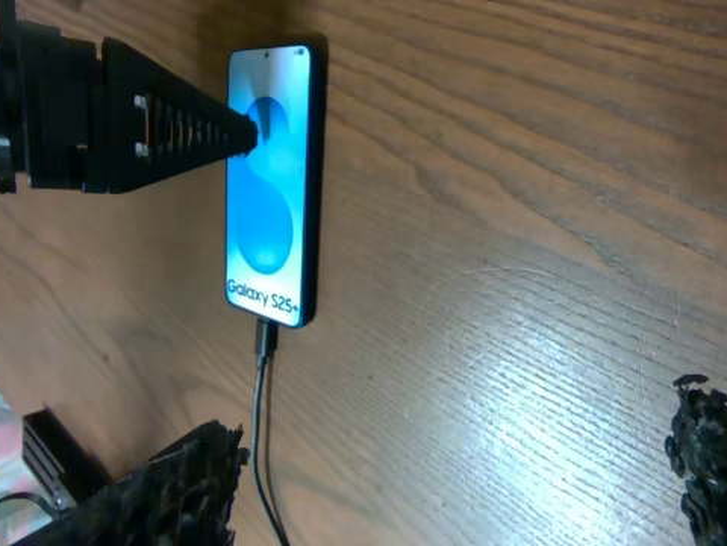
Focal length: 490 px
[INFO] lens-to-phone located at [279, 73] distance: 26.5 cm
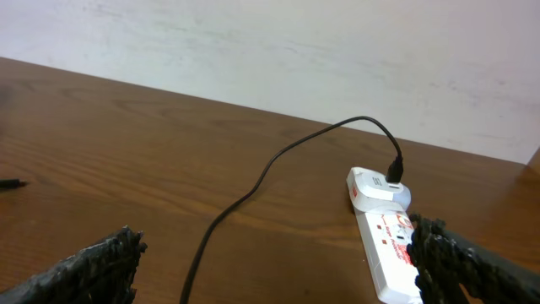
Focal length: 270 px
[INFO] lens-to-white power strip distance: 32.6 cm
